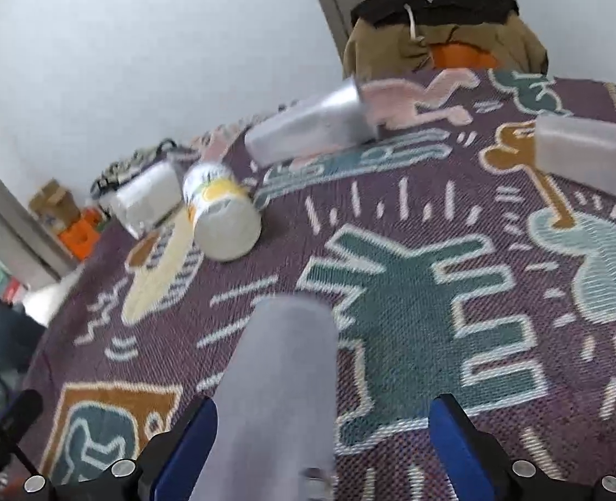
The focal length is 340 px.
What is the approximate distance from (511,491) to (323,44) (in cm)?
174.8

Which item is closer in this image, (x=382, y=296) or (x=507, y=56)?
(x=382, y=296)

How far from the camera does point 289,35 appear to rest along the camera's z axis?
1409 millimetres

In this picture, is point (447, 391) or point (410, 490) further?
point (447, 391)

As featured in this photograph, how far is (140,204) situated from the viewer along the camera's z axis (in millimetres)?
399

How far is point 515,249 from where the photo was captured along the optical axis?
21.5 centimetres

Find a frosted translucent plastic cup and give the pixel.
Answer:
(277, 438)

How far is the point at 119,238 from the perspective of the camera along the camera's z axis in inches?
16.83

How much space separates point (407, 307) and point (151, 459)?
183 millimetres

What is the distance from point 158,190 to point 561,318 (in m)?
0.449

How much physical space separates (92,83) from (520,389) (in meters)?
2.211

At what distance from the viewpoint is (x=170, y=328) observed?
28.2 cm

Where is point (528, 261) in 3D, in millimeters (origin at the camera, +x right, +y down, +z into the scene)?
(156, 2, 205)

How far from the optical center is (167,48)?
4.674 feet

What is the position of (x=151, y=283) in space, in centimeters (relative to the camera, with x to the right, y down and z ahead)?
(-17.2, 3.0, 34.4)

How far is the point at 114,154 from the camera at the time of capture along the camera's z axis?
6.119 ft

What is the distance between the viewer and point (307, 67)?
4.997ft

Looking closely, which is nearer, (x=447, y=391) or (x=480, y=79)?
(x=447, y=391)
